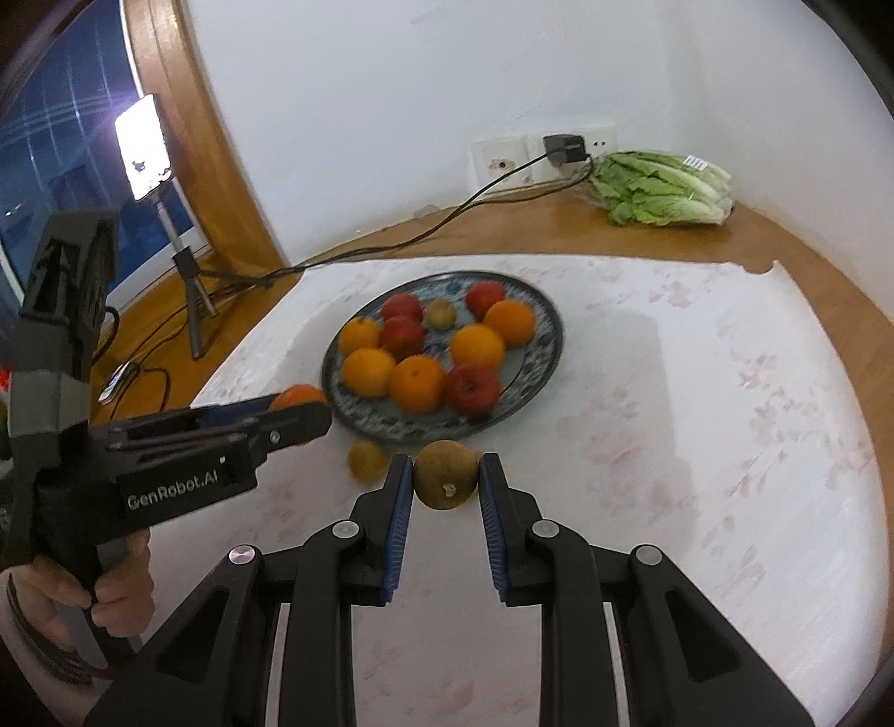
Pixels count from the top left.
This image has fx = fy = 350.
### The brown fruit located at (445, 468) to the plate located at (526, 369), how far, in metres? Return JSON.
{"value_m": 0.12}

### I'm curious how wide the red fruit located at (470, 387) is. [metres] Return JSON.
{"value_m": 0.03}

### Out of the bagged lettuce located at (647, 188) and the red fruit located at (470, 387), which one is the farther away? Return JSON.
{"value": "bagged lettuce"}

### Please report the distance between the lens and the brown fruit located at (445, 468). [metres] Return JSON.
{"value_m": 0.11}

